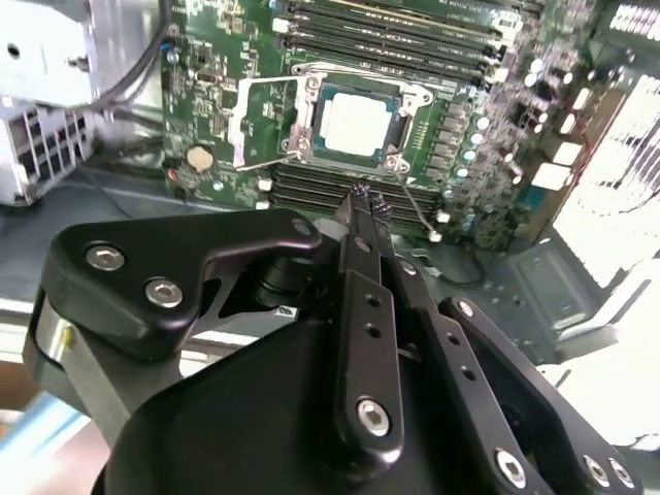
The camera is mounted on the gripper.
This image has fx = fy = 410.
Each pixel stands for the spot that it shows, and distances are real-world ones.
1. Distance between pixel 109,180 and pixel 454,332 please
33.8 cm.
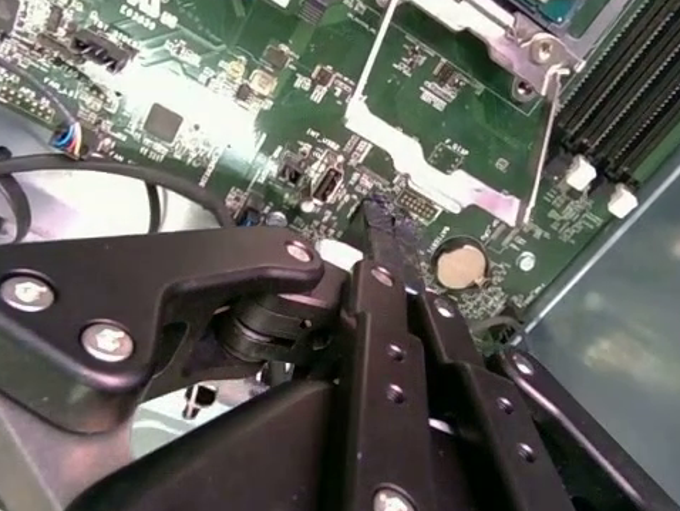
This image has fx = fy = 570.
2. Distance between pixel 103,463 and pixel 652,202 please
20.7 cm.
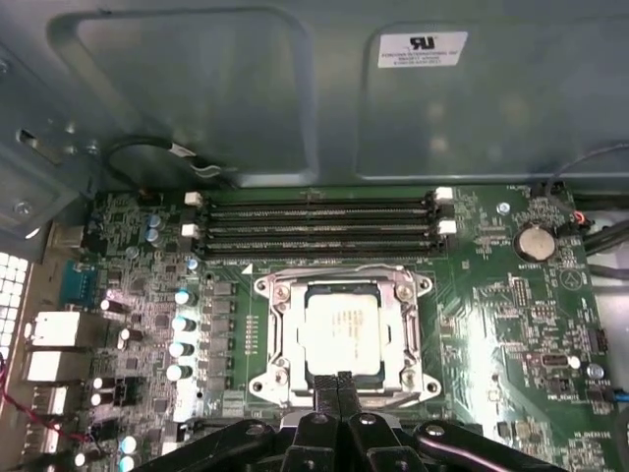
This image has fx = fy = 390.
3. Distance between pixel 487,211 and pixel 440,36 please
13.1 cm.
